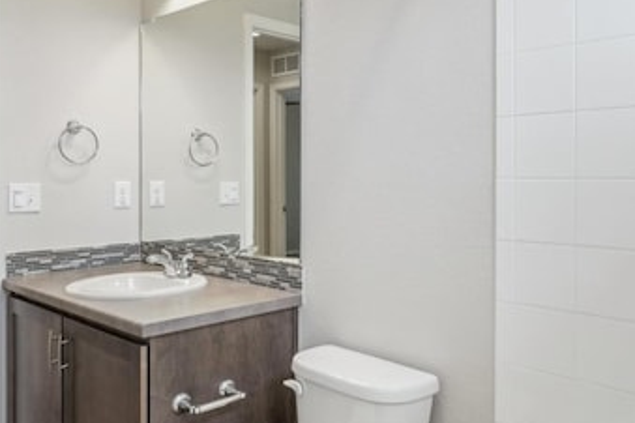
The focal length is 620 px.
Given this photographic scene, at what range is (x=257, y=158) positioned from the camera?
2184mm

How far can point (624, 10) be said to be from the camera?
1.22 m

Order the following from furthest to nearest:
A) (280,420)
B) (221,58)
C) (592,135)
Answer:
(221,58)
(280,420)
(592,135)

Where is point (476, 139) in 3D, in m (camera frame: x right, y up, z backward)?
(0.40, 0.18, -1.52)

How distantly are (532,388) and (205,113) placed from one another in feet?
5.24

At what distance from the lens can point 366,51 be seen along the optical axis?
5.89ft

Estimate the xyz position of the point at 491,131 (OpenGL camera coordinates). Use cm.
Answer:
(43, 20, -149)

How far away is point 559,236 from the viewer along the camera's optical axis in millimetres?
1368

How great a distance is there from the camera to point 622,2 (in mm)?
1226

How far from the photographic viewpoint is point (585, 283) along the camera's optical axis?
1.33 m

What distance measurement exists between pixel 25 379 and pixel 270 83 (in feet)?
4.59

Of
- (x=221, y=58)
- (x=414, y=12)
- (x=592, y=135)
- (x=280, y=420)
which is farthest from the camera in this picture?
(x=221, y=58)

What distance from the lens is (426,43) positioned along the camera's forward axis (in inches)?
64.2

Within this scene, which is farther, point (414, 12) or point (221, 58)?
point (221, 58)

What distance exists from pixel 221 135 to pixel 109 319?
2.69ft

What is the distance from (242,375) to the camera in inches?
74.7

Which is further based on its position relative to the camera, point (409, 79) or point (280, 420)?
point (280, 420)

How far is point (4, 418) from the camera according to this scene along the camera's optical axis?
8.31ft

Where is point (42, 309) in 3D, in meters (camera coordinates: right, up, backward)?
(-0.93, -0.33, -2.24)

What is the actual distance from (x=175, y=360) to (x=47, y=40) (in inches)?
58.9

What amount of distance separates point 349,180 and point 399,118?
27cm

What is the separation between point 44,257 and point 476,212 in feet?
5.91

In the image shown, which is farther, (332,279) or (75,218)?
(75,218)
